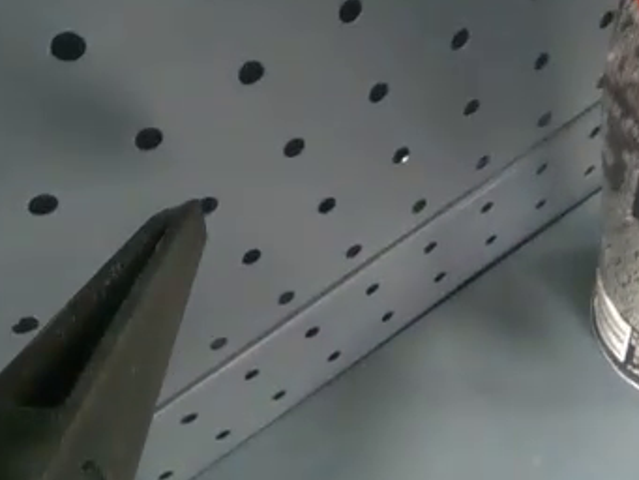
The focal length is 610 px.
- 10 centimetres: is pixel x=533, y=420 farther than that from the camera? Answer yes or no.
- Yes
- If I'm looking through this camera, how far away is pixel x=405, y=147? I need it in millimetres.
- The camera is 169 millimetres from pixel x=405, y=147.
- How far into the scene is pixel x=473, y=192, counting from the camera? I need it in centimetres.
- The depth is 20.0 centimetres.
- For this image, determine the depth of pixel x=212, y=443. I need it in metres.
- Close to 0.225 metres.
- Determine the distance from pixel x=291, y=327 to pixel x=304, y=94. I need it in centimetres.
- Roughly 8.6 centimetres in a straight line.
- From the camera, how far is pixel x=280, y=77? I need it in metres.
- 0.135 metres, roughly.
